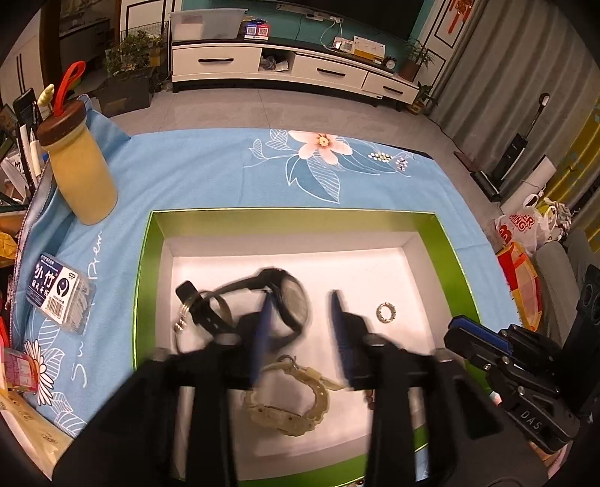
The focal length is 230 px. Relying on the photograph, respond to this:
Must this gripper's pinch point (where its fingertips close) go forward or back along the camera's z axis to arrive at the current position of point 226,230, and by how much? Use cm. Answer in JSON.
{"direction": "forward", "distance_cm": 5.0}

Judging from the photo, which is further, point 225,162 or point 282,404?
point 225,162

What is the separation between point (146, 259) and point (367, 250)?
223 millimetres

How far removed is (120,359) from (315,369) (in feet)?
0.58

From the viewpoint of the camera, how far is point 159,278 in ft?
0.51

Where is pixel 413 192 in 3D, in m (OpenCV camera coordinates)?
(0.195, -0.079, 0.358)

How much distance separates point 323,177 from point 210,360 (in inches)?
11.30

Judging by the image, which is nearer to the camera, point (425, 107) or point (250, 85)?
point (250, 85)

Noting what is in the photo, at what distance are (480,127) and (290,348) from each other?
2.49 m

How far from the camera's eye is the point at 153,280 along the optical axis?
0.14 m

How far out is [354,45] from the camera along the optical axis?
1.38m

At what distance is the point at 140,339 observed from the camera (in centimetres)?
10.4

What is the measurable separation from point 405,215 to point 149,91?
5.158ft

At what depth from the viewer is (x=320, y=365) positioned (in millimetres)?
180

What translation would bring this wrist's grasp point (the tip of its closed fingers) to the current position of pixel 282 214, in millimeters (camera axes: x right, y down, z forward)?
(-14, -53, 48)

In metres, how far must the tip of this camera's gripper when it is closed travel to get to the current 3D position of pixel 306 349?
0.09

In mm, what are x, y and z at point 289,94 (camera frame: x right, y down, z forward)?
(-78, -1054, 1461)

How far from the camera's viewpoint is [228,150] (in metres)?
0.30

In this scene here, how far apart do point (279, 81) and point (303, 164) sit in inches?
59.27

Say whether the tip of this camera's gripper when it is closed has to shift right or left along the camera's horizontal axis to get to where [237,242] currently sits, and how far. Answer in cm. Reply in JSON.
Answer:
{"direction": "left", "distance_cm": 5.5}

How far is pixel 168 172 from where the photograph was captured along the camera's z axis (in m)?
0.26

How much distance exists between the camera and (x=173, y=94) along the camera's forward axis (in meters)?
1.19

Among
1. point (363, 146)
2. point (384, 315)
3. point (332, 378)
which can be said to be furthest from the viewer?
point (363, 146)

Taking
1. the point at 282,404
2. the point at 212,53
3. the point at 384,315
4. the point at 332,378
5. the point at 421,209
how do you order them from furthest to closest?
the point at 212,53 > the point at 421,209 > the point at 384,315 > the point at 332,378 > the point at 282,404

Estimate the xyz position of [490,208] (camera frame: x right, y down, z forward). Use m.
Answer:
(1.510, -0.234, 1.362)

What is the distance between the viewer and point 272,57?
125.3 cm
